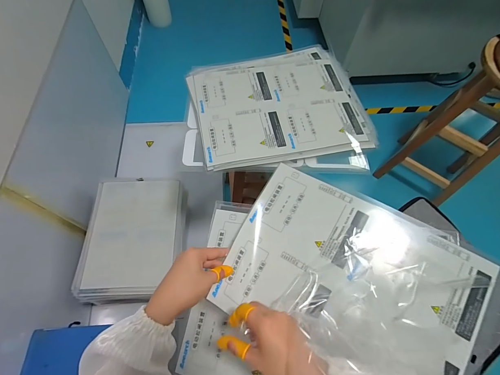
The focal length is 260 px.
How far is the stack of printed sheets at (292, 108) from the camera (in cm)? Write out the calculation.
Opposite edges: (198, 131), (360, 101)
Real span: about 40.3 cm
Apparent span = sqrt((360 - 198)^2 + (131 - 101)^2) = 165 px
Distance = focal length * real span / apparent span = 260 * 40.3 / 165 = 63.5 cm
